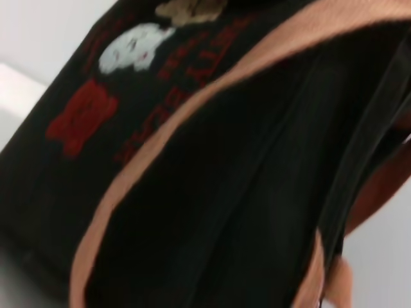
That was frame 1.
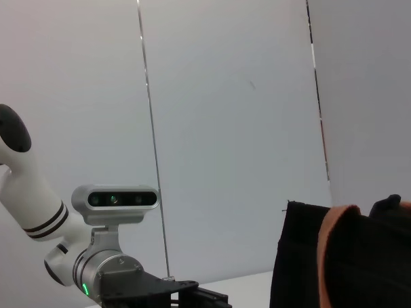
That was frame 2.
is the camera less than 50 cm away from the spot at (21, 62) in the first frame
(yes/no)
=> No.
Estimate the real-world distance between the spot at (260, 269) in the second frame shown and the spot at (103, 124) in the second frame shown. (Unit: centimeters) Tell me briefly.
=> Approximately 48 cm.
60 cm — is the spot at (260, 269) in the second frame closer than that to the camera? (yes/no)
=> No.
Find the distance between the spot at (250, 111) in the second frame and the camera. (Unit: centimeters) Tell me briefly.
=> 97 cm or so.
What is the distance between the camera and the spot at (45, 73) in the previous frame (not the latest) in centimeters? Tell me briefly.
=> Depth: 83 cm.
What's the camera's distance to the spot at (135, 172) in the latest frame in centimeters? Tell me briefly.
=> Estimated at 89 cm.
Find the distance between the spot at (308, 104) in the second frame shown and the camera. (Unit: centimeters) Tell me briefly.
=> The depth is 100 cm.
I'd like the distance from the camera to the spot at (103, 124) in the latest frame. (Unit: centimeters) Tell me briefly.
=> I'd say 88 cm.
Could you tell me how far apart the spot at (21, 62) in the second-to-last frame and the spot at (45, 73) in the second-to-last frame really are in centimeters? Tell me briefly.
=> roughly 5 cm
